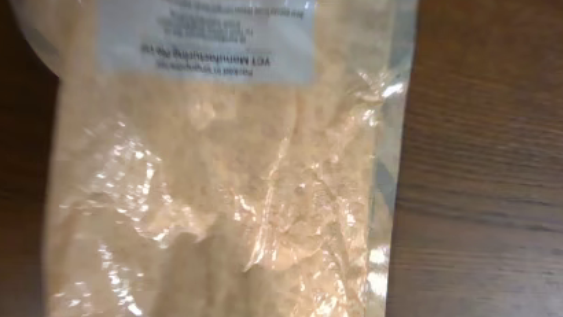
range to pixel (352,66): 16.7 cm
pixel (467,37) camera depth: 16.8 cm
pixel (311,251) z distance from camera: 17.1 cm
pixel (235,70) depth (from camera): 16.3 cm
